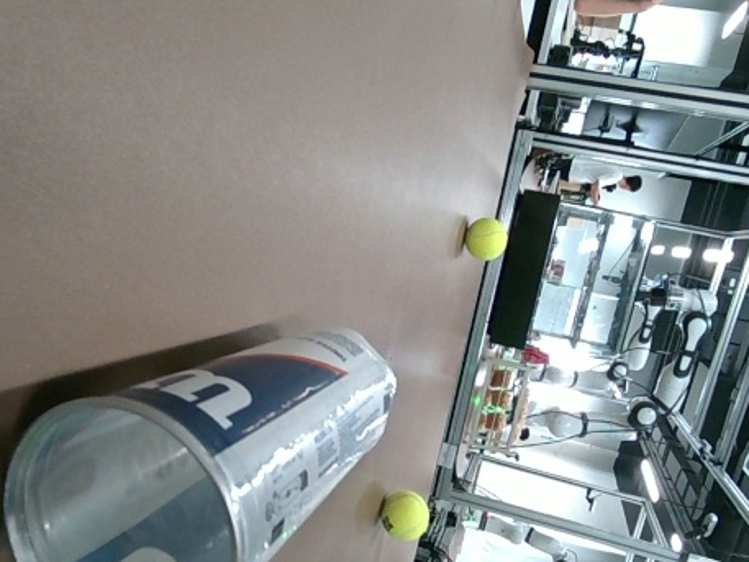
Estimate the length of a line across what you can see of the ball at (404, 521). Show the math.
Actual span ≈ 6.4 cm
Endpoints: (404, 492), (404, 539)
Span in the image = 539 - 492 = 47 px
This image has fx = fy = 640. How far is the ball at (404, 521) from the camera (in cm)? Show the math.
Distance = focal length · actual span / span in the image = 640 · 6.4 / 47 = 87.1 cm
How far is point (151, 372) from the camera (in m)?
0.241
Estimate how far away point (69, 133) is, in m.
0.171
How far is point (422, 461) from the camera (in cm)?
116.8
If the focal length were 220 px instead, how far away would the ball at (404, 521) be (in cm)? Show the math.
Distance = focal length · actual span / span in the image = 220 · 6.4 / 47 = 30.0 cm
